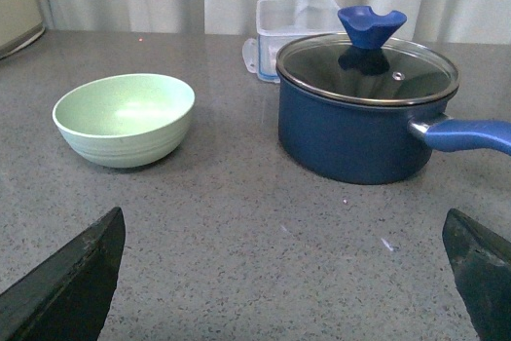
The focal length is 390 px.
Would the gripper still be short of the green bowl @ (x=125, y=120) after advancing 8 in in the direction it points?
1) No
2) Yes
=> 2) Yes
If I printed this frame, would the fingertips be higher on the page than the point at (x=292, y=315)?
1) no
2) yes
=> 2) yes
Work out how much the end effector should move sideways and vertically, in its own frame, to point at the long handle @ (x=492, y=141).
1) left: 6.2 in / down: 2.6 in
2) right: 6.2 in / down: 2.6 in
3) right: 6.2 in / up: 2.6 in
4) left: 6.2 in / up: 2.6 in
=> 2) right: 6.2 in / down: 2.6 in
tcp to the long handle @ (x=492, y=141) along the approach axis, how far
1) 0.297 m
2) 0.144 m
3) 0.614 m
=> 2) 0.144 m
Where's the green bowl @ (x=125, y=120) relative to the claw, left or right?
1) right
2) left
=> 2) left
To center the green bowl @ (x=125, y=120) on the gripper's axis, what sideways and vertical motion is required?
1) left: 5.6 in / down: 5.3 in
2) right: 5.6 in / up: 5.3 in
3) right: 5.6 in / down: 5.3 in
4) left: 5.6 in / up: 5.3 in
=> 1) left: 5.6 in / down: 5.3 in
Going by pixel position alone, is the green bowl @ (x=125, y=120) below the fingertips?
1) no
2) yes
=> 1) no
